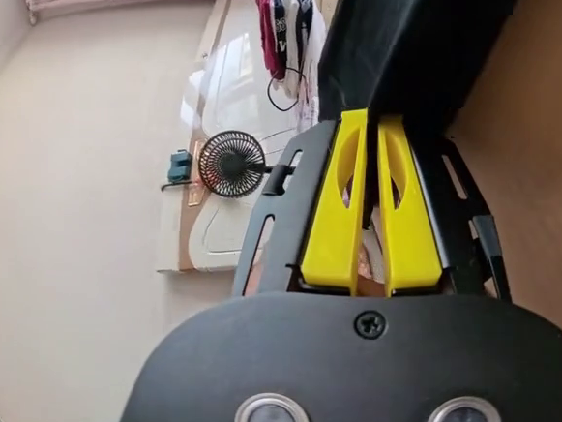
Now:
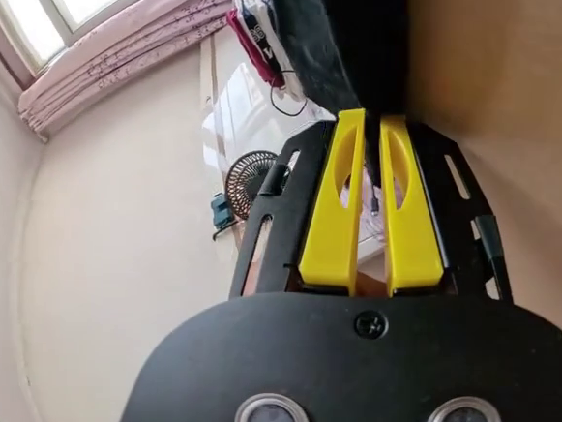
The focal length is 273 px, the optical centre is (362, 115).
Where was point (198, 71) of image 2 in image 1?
[204, 24]
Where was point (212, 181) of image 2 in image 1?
[180, 135]
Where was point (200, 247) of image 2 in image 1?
[146, 193]
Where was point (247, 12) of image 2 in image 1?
[279, 2]
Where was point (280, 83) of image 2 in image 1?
[280, 76]
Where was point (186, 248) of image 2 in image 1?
[132, 187]
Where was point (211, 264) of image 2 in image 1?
[153, 213]
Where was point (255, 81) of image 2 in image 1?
[255, 60]
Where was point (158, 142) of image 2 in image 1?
[141, 76]
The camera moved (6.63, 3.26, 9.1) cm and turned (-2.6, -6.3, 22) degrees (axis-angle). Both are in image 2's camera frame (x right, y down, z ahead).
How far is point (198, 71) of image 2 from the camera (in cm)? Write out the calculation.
In image 1: (204, 24)
Lens distortion: too large to triangulate
Depth by eye ~ 217.2 cm
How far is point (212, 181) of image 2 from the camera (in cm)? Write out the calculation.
In image 1: (180, 135)
Lens distortion: too large to triangulate
Depth by eye ~ 141.2 cm
